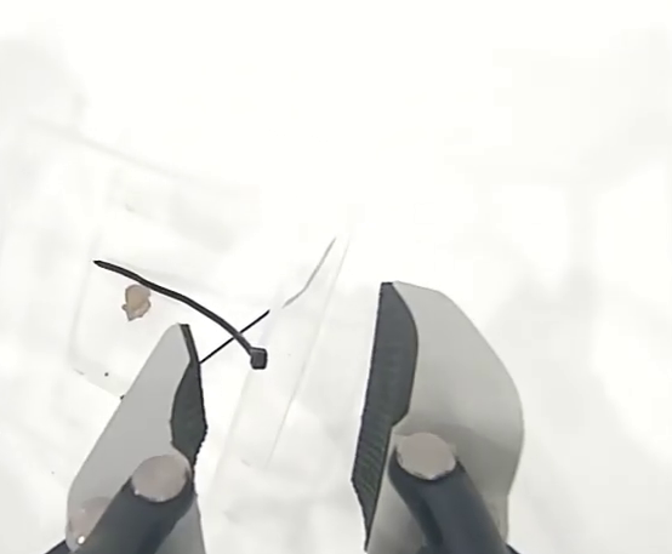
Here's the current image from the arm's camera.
Question: Depth reading at the bench at (510, 23) in metres?
Answer: 0.164 m.

Question: Between the spot at pixel (0, 176) and the spot at pixel (317, 401), which is nearer the lens?
Answer: The spot at pixel (317, 401).

Question: What's the camera-distance offset of the spot at pixel (22, 318) beyond the spot at pixel (436, 375) in metres?
Answer: 0.129 m.

Question: From the spot at pixel (22, 318), how far is the bench at (510, 23) in metres?
Answer: 0.201 m.

